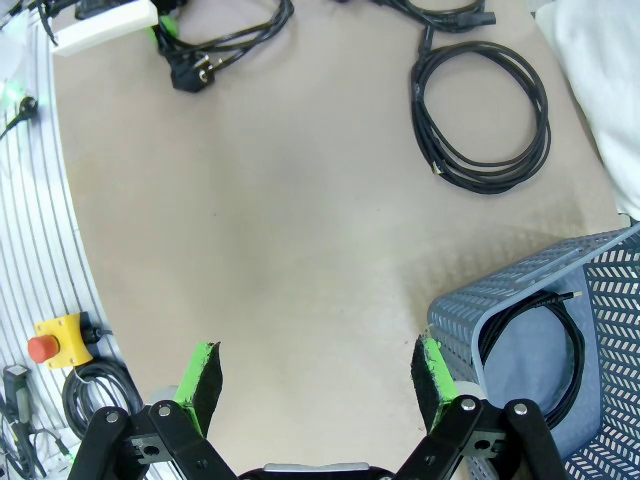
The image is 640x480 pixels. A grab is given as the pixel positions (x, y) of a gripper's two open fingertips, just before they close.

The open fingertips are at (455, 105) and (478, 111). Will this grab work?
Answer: No

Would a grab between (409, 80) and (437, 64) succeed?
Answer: No

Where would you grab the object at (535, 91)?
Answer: [[508, 148], [533, 186]]

